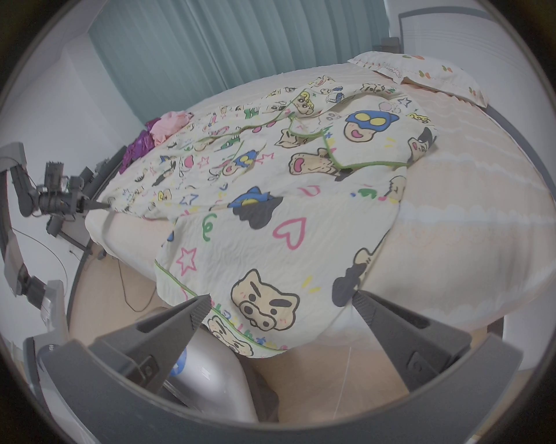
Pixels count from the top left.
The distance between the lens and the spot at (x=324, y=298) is 80 mm.
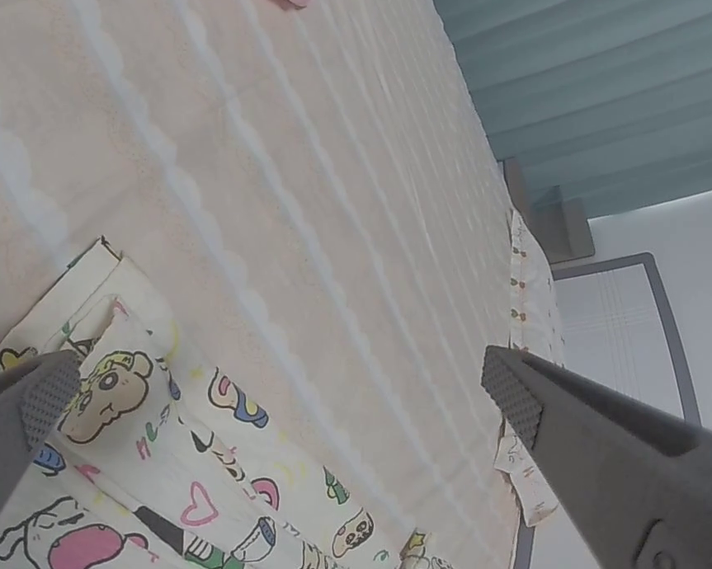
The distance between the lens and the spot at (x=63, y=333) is 151 mm.
